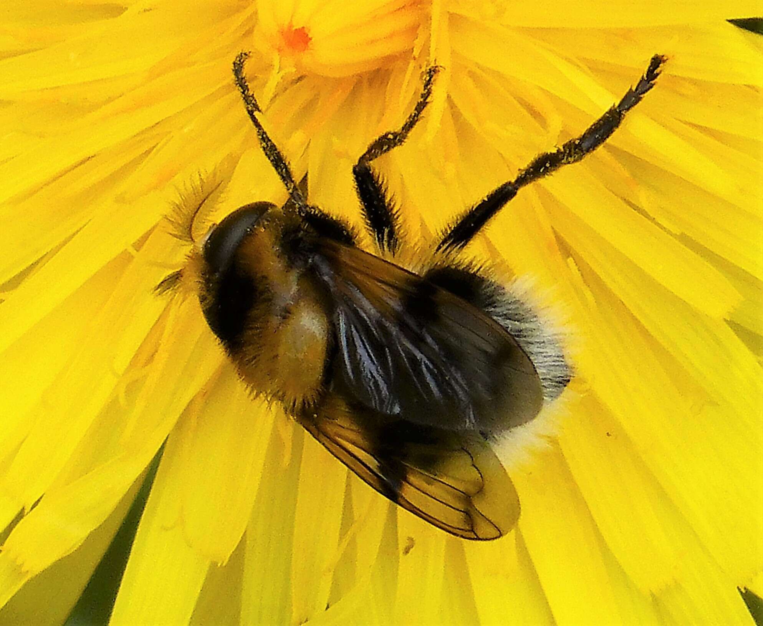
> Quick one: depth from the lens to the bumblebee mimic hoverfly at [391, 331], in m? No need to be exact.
0.05
